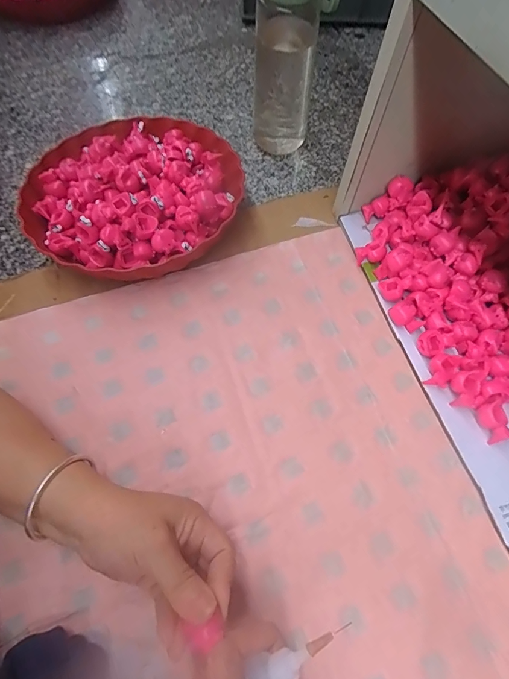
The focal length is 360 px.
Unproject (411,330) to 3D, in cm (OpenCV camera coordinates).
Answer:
(15.3, -0.9, 35.3)

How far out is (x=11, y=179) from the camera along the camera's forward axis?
41.9cm

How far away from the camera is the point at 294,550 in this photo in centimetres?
29.0

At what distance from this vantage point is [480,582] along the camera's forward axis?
0.917 feet

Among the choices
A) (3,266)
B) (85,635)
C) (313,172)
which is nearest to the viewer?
(85,635)

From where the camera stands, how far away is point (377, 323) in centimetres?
38.2

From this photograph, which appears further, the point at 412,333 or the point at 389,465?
the point at 412,333

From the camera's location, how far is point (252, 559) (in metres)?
0.287

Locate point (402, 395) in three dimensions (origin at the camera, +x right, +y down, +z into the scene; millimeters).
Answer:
(142, 54, 346)

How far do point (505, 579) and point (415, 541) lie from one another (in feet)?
0.227

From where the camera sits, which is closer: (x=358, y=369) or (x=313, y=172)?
(x=358, y=369)

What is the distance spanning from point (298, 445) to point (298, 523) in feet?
0.204

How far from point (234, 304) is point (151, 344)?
0.095 meters

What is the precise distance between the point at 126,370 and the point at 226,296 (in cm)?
12.6

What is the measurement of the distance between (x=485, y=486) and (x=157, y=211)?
385 millimetres

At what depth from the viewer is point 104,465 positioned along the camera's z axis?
0.314 metres

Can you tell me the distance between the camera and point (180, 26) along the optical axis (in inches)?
22.85

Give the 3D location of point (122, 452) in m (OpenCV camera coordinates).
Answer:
(-0.116, 0.100, 0.319)

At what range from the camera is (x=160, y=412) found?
331mm

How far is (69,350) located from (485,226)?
0.427 meters

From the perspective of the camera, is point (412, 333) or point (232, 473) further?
point (412, 333)

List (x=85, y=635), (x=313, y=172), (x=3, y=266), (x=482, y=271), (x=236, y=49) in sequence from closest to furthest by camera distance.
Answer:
(x=85, y=635)
(x=482, y=271)
(x=3, y=266)
(x=313, y=172)
(x=236, y=49)

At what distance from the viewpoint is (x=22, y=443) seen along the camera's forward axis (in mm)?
268
